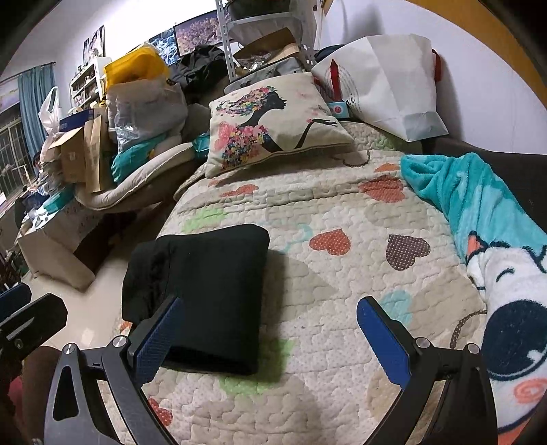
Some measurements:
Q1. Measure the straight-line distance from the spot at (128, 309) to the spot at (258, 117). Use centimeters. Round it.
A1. Straight line: 50 cm.

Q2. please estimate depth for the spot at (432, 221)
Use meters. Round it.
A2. Maybe 0.29 m.

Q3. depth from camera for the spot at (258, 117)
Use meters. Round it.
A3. I'd say 0.47 m.

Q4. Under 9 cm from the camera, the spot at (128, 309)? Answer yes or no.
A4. No

